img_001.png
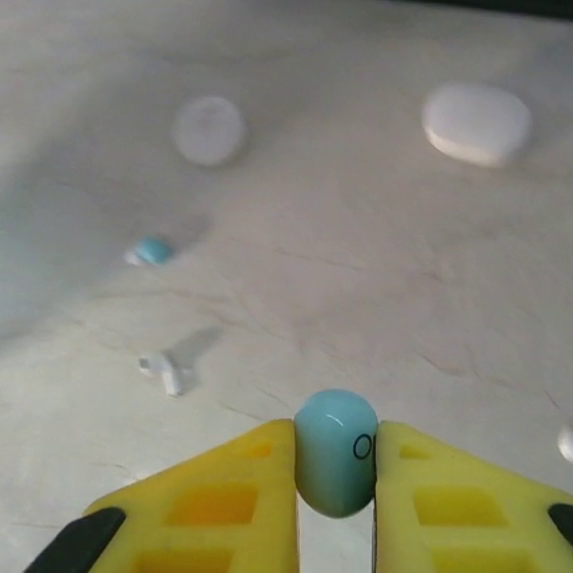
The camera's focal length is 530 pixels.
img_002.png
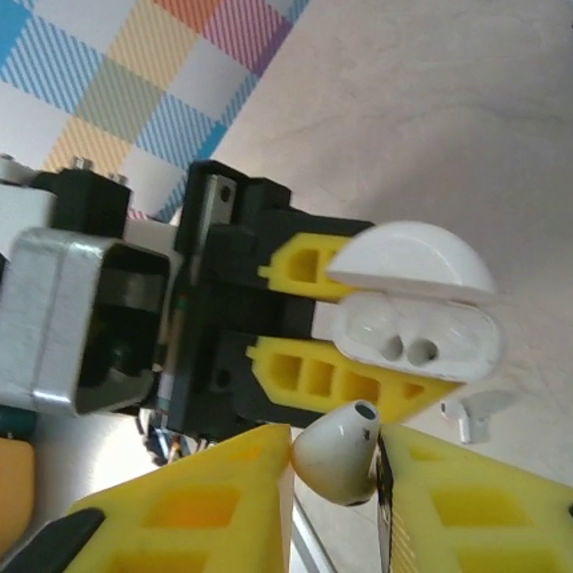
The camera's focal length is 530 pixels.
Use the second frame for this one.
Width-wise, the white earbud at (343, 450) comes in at 1.3 cm.
